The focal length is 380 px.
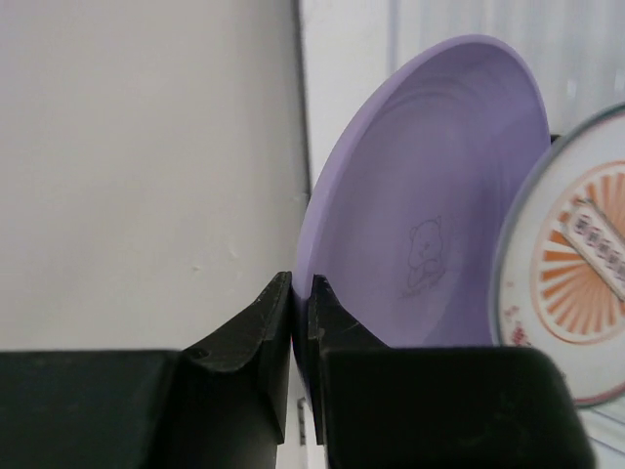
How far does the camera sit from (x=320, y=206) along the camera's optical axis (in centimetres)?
11.8

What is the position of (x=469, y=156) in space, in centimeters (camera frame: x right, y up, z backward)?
(7.5, 4.0, -18.5)

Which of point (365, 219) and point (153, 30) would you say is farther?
point (153, 30)

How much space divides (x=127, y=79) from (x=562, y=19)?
47.1cm

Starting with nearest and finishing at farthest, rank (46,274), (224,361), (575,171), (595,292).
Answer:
(224,361) → (575,171) → (595,292) → (46,274)

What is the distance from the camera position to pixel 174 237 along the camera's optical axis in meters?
0.528

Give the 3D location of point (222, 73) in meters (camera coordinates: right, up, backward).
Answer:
(-0.138, 0.246, -0.563)

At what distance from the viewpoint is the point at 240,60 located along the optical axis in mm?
580

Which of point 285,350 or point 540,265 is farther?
point 540,265

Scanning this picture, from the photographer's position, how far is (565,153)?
191 mm

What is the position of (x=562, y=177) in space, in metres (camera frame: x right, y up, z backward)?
(0.130, 0.033, -0.200)

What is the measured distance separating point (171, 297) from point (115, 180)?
0.171 metres

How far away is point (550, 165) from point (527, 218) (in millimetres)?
28

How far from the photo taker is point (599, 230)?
221 mm

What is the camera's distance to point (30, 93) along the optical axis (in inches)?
16.46

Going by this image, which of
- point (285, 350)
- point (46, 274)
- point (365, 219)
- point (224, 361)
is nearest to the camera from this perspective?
point (224, 361)

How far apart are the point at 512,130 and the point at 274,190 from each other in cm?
47.4

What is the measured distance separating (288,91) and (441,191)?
1.709 ft

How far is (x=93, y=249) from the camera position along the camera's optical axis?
18.34 inches

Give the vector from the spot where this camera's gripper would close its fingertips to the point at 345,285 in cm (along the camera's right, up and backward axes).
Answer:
(1.8, -0.2, -0.7)

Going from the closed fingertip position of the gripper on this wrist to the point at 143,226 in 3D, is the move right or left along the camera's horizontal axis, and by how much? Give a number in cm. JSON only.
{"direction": "left", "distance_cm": 22.1}

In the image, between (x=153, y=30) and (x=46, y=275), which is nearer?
(x=46, y=275)

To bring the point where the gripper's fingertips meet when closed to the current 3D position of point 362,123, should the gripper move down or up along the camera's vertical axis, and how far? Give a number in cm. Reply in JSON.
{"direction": "up", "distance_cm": 5.3}

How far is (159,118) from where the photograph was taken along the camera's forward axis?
1.668 feet

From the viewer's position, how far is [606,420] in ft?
1.029

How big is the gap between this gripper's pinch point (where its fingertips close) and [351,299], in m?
0.025

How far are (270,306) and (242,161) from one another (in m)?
0.515
